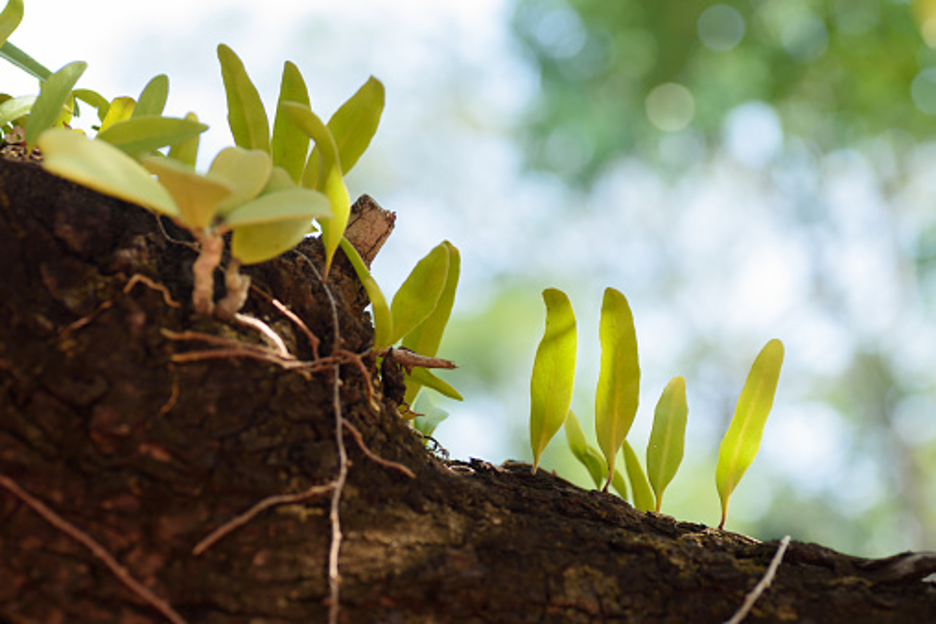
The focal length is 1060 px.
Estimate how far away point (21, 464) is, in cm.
22.5
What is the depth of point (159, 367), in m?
0.238
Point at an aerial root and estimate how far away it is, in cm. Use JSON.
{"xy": [257, 510], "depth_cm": 23.5}
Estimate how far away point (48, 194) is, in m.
0.253
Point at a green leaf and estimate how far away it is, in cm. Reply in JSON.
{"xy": [616, 376], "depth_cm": 31.0}
